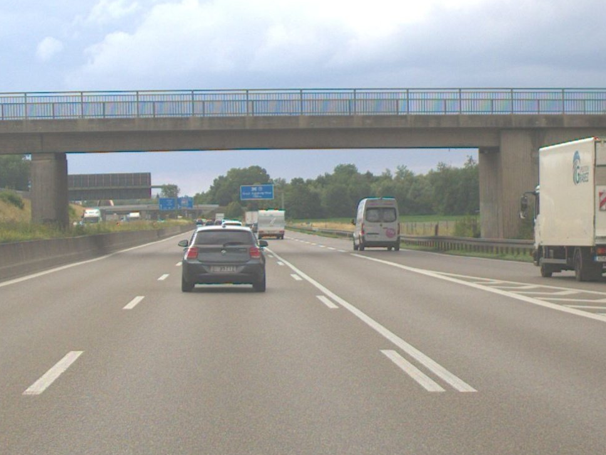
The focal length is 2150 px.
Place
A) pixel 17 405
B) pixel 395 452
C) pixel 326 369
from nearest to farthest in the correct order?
pixel 395 452 → pixel 17 405 → pixel 326 369

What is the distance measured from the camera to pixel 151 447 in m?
14.4

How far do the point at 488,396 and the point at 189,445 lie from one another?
15.2 feet

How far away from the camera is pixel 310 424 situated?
1602 centimetres

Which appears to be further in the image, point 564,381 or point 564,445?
point 564,381

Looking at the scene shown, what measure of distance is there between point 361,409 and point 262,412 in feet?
2.61

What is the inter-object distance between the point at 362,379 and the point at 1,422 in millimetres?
5110

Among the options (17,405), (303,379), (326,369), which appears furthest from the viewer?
(326,369)

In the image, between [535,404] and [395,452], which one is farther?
[535,404]

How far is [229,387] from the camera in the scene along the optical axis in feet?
63.2

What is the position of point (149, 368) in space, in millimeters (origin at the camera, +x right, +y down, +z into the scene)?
(-1579, 1439, 22028)

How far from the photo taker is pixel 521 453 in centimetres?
1405

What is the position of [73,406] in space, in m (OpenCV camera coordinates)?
(-1.87, 1.45, 17.45)

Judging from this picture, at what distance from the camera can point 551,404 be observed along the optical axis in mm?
17753

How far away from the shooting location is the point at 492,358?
78.2 feet

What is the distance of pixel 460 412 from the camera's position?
17.0 meters

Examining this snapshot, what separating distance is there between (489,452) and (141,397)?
5.04 metres

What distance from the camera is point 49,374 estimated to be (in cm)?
2098

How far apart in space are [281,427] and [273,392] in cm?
329

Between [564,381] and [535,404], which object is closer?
[535,404]

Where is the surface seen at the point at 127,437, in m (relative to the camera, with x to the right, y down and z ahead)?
(-1.23, 1.46, 14.98)

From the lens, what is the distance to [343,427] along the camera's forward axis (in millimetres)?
15646

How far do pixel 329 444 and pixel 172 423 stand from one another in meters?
1.95
